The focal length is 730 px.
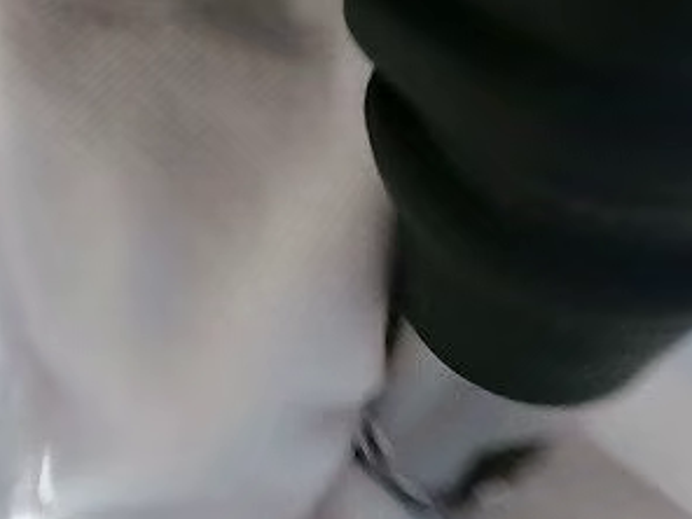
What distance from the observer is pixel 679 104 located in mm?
41

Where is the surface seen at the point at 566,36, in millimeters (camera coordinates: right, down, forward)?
(10, -10, 37)

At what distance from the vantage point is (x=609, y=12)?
3.5cm

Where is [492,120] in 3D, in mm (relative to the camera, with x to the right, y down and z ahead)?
(10, -10, 57)

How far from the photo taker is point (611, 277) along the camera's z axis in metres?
0.082

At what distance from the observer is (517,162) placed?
0.067 m

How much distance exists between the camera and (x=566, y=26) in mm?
37

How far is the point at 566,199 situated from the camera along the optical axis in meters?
0.073

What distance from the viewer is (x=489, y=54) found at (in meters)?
0.054

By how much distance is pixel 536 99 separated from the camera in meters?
0.043

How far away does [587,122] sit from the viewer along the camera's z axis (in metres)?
0.044
